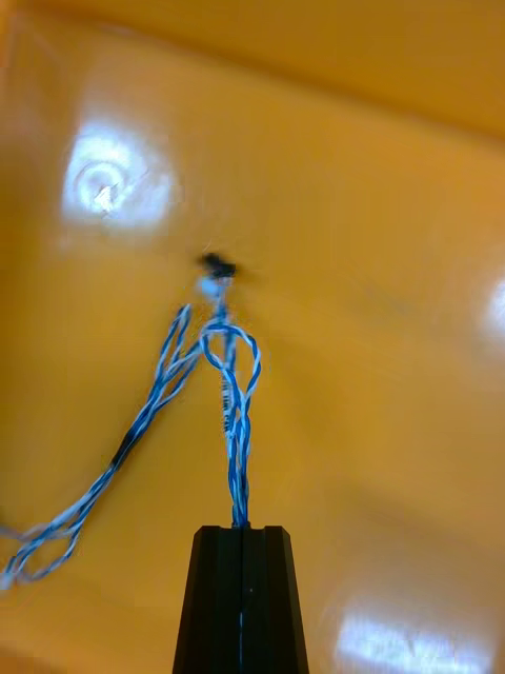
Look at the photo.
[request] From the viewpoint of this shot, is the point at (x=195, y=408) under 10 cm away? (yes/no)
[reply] no
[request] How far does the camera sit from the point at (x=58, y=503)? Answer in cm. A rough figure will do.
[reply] The depth is 17 cm.
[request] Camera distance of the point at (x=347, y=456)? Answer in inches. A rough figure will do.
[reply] It's about 6 in away.
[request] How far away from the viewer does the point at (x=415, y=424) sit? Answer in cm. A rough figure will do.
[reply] Around 15 cm.
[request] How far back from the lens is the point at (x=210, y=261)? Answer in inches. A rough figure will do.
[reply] The depth is 6 in.
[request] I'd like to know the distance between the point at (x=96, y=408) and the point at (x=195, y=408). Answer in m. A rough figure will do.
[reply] I'd say 0.04 m.
